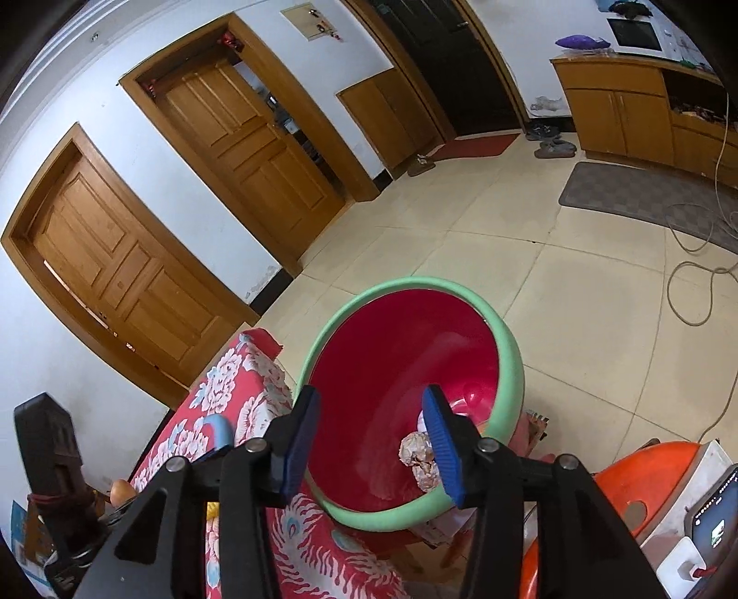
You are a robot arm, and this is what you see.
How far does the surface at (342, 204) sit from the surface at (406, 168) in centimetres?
About 65cm.
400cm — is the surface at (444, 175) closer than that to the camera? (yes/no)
Yes.
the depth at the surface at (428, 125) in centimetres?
It's roughly 212cm from the lens.
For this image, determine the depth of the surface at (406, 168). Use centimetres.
Roughly 218cm.
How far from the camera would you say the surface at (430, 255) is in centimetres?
125cm from the camera.
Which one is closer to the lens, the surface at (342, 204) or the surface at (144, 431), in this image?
The surface at (144, 431) is closer.
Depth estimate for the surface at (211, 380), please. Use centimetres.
42cm from the camera.
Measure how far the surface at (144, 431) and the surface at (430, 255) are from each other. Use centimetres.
About 231cm.
